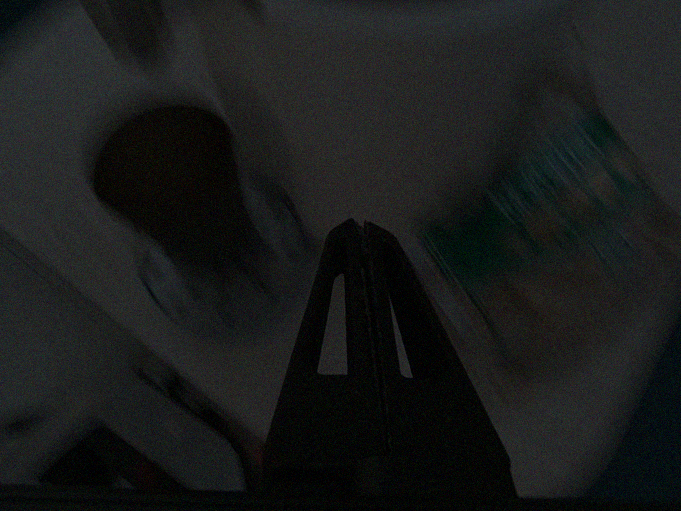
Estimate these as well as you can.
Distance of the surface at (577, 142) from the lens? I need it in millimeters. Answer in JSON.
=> {"result_mm": 313}
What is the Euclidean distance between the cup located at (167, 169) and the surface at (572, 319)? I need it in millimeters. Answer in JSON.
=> {"result_mm": 259}
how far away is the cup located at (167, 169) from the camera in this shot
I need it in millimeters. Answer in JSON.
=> {"result_mm": 223}
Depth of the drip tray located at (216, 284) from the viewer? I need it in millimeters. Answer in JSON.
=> {"result_mm": 309}
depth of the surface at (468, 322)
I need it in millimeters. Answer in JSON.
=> {"result_mm": 304}
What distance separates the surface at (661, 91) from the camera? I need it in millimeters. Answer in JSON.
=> {"result_mm": 421}
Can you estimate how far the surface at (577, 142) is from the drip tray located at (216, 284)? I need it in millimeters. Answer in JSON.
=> {"result_mm": 264}
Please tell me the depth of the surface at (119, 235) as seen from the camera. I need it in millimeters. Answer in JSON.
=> {"result_mm": 364}
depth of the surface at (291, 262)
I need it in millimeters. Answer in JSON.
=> {"result_mm": 337}
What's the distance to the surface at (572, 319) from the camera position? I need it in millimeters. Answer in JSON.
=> {"result_mm": 295}
